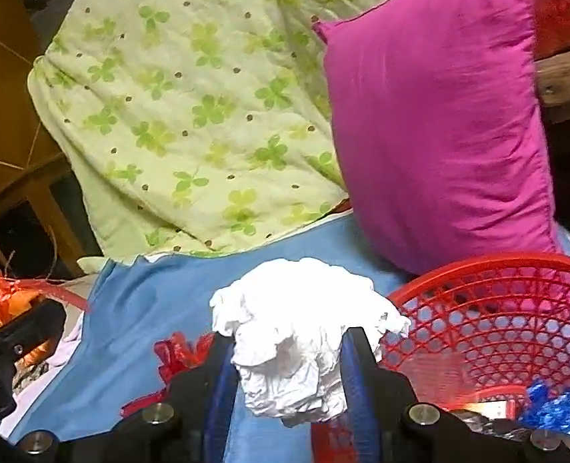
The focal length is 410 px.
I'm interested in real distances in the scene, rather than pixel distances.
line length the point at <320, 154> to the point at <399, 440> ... 98.9 centimeters
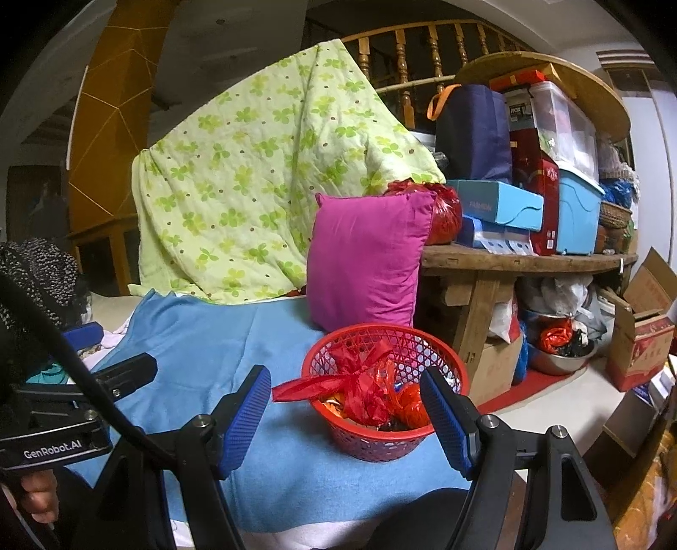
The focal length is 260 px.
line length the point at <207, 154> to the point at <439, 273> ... 119.3 centimeters
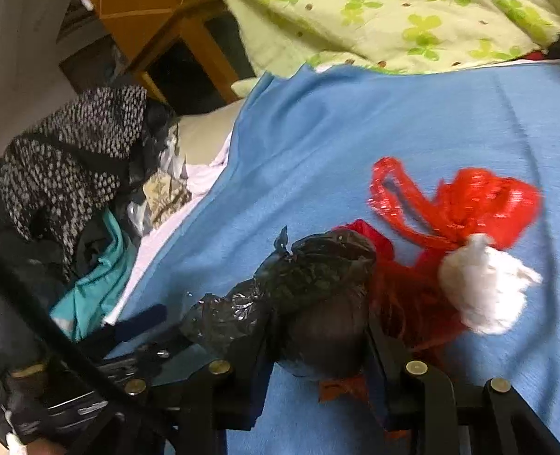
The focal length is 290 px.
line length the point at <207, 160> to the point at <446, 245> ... 62.4 centimeters
